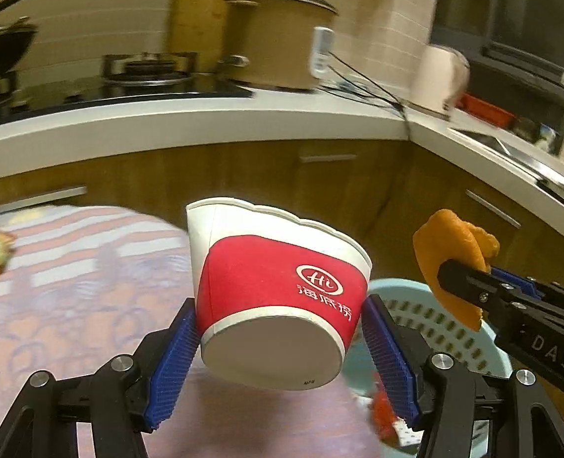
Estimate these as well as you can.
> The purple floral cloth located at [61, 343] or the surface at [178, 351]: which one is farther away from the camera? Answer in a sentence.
For the purple floral cloth located at [61, 343] versus the surface at [178, 351], the deeper object is the purple floral cloth located at [61, 343].
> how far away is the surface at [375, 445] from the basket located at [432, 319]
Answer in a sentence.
The distance from the basket located at [432, 319] to the surface at [375, 445] is 0.275 m.
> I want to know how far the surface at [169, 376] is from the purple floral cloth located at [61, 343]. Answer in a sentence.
A string stretched from the surface at [169, 376] to the purple floral cloth located at [61, 343] would measure 0.188 m.
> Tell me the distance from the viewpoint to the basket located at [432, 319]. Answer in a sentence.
From where the picture was taken, the basket located at [432, 319] is about 0.402 m away.
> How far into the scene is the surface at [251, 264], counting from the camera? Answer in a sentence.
Relative to the camera, the surface at [251, 264] sits at a depth of 0.106 m.
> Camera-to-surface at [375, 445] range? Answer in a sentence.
From where the picture was taken, the surface at [375, 445] is about 0.177 m away.
